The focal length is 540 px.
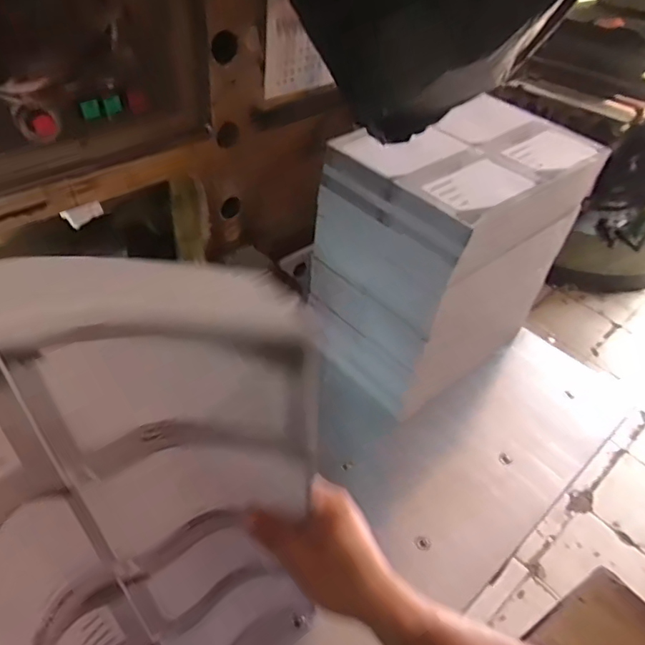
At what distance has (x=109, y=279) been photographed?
27.7 centimetres

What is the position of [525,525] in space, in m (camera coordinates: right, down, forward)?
(0.263, 0.263, 0.695)

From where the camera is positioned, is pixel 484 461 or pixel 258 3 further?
pixel 484 461

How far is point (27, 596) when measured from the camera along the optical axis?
13.24 inches

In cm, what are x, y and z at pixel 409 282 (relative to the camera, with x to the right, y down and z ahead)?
(10.3, -4.7, 63.4)

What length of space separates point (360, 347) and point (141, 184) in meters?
0.36

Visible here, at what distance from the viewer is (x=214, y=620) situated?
0.54 metres

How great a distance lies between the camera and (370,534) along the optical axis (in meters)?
0.40

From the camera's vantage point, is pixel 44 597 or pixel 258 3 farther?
pixel 258 3

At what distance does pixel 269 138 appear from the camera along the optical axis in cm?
64.2

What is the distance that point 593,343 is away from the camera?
218.6 centimetres

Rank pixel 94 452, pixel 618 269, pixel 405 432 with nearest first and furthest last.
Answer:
pixel 94 452 < pixel 405 432 < pixel 618 269

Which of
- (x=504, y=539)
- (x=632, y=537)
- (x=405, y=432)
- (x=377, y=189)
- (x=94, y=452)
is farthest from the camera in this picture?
(x=632, y=537)

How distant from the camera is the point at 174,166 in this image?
586 millimetres

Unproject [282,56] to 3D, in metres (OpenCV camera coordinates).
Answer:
(-0.044, -0.292, 0.587)

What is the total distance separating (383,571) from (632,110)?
6.553 ft

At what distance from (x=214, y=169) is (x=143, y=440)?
1.257 feet

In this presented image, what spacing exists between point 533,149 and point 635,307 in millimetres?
1978

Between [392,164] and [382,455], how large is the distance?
0.38 m

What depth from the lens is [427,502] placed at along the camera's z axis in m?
0.70

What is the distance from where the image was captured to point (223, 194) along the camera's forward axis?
65.2cm

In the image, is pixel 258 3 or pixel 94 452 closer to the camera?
pixel 94 452

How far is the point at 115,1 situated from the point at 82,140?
0.11 meters
